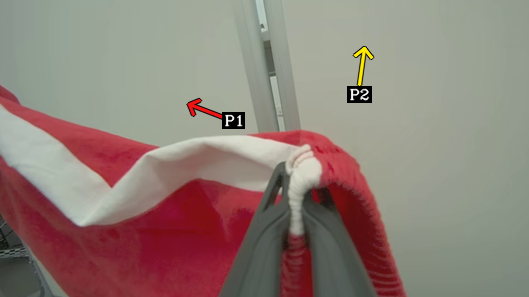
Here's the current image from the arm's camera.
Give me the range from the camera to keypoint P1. 21.7 in.
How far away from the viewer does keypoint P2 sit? 16.1 in.
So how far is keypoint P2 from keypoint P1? 13.3 in.
